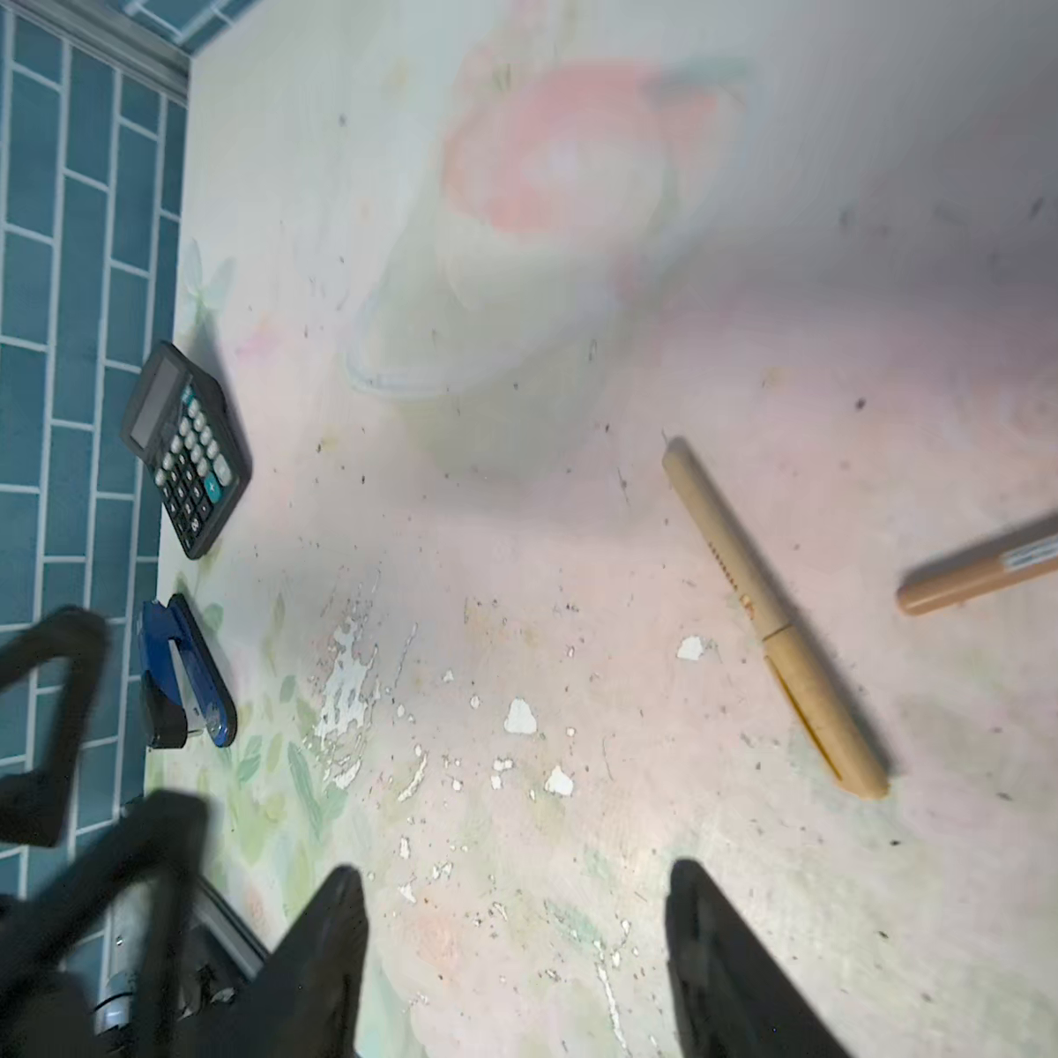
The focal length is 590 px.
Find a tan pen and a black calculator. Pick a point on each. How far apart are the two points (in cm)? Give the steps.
Tan pen: pixel (788, 651), depth ≈ 21.8 cm
Black calculator: pixel (177, 431), depth ≈ 52.3 cm
Gap across the image ≈ 41.5 cm
Depth gap = 52.3 - 21.8 = 30.5 cm
Distance = √(gap across the image² + depth gap²) = √(41.5² + 30.5²) = 51.5 cm
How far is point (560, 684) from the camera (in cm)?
29.2
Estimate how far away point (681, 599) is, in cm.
25.3
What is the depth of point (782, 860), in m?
0.227
